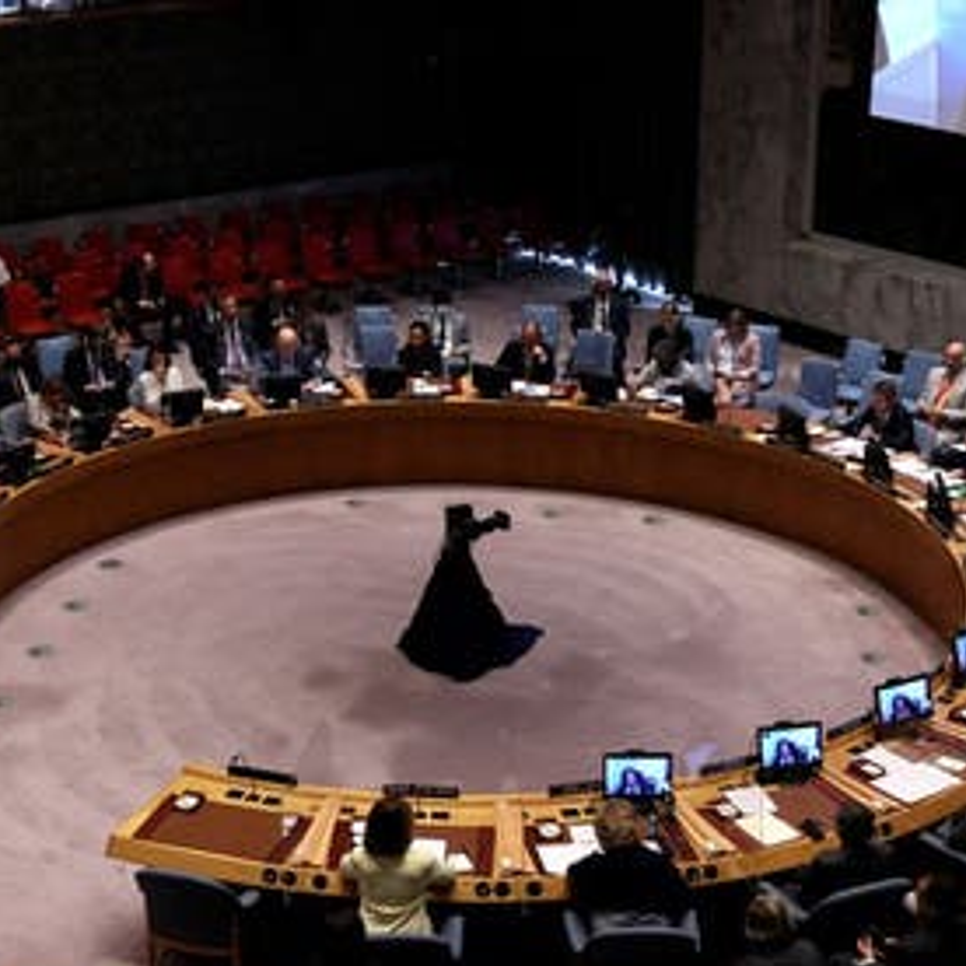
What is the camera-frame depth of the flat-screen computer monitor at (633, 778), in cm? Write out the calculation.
Edges: (601, 774), (674, 774)
Actual size across the view ≈ 35.3 cm
Size in the image = 674 − 601 = 73 px
Focal length ≈ 2090 px
Distance = focal length × actual size / size in the image = 2090 × 35.3 / 73 = 1010.6 cm
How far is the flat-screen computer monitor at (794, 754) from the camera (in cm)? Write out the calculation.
Edges: (754, 750), (824, 750)
Actual size across the view ≈ 34.5 cm
Size in the image = 824 − 754 = 70 px
Distance = focal length × actual size / size in the image = 2090 × 34.5 / 70 = 1030.1 cm
